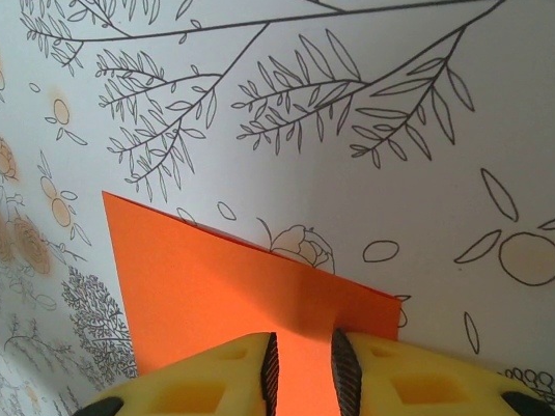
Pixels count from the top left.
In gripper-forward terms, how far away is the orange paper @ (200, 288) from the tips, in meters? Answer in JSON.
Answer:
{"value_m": 0.024}
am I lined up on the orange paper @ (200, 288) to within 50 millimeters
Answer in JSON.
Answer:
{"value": true}
